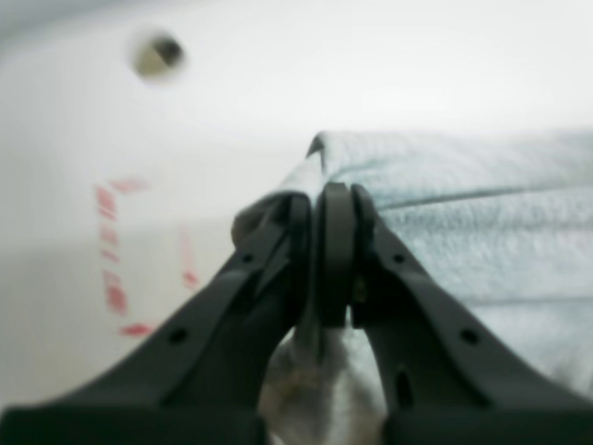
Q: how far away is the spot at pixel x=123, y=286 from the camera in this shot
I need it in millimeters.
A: 365 mm
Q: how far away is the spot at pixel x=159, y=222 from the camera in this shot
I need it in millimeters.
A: 381 mm
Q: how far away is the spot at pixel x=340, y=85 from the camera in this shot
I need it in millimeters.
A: 389 mm
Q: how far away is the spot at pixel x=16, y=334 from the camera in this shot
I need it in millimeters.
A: 372 mm
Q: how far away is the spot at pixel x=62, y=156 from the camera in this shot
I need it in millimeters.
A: 441 mm
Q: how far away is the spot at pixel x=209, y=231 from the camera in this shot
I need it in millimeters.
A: 365 mm
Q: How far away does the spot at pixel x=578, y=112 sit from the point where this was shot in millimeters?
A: 321 mm
